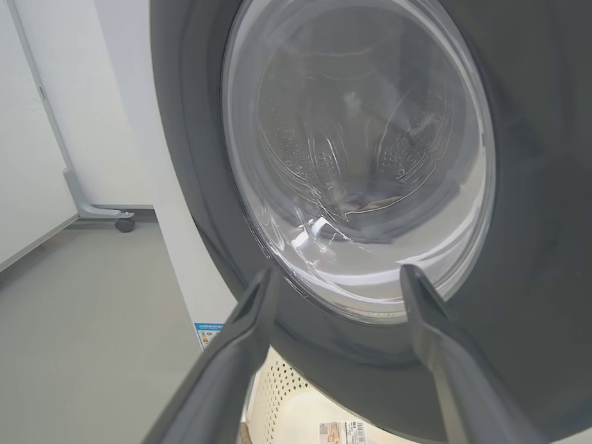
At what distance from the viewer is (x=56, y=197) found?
44.36 inches

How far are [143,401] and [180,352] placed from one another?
0.110 meters

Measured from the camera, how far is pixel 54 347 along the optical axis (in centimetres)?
59.9

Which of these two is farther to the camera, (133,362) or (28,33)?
(28,33)

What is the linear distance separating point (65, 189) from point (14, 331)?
68.4cm

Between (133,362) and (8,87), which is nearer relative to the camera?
(133,362)

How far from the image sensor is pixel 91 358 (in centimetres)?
59.0

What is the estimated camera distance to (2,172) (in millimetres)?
953

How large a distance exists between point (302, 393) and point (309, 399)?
17 millimetres

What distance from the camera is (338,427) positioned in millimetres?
504

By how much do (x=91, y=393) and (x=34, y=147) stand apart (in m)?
0.873

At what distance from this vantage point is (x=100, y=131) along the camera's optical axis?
43.44 inches

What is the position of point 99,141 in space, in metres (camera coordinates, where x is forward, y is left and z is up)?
(1.120, 0.647, 0.264)

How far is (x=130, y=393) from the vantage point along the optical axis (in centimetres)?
53.9

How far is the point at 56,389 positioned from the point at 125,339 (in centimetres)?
12.9

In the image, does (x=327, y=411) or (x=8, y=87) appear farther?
(x=8, y=87)

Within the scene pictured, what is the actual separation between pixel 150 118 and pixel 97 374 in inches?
18.16

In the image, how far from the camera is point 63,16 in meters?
0.958

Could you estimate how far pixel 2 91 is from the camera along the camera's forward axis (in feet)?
3.113

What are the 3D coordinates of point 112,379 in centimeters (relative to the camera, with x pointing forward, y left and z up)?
(55.8, 31.7, -27.4)

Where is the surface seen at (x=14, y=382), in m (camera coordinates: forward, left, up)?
(0.532, 0.463, -0.264)
